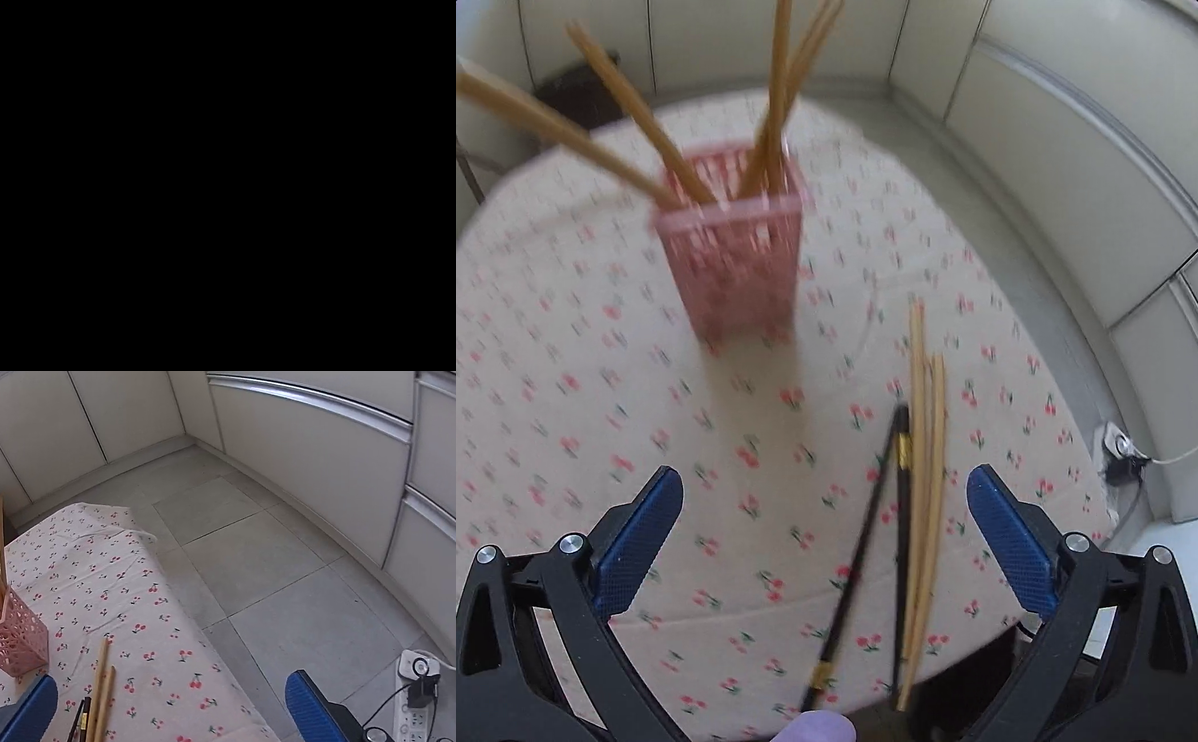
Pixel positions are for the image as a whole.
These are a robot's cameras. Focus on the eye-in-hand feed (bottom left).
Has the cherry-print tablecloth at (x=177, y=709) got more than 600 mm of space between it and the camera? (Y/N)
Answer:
N
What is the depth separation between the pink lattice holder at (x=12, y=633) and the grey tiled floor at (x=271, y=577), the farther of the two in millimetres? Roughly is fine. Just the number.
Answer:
459
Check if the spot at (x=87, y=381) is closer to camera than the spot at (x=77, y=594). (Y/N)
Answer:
N
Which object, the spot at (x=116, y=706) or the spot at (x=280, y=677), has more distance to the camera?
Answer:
spot at (x=280, y=677)
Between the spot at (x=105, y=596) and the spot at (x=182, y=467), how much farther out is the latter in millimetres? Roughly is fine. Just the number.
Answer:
861
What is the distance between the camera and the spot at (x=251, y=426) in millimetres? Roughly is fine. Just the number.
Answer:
822
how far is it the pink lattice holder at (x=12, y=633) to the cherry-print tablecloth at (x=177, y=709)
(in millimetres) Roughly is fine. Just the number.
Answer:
215
